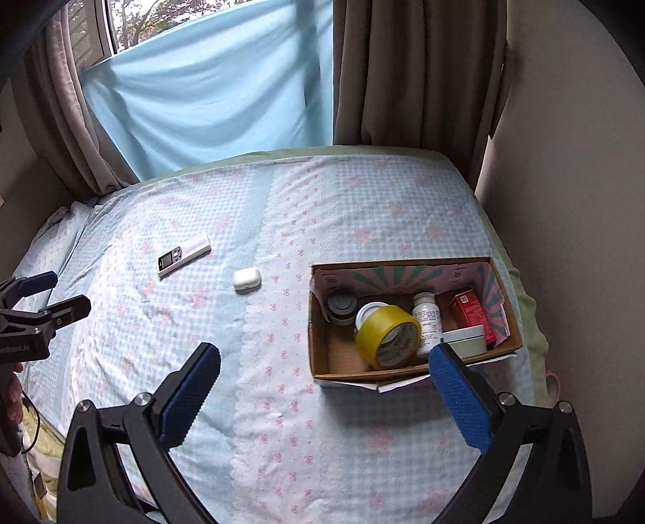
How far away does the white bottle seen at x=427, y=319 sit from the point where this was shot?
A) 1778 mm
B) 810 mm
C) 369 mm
C

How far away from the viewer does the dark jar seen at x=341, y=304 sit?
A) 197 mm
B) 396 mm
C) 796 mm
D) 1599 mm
B

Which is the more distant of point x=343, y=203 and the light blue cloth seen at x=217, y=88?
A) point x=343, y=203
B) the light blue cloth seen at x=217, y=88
B

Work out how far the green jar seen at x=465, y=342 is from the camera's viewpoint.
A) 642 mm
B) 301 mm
B

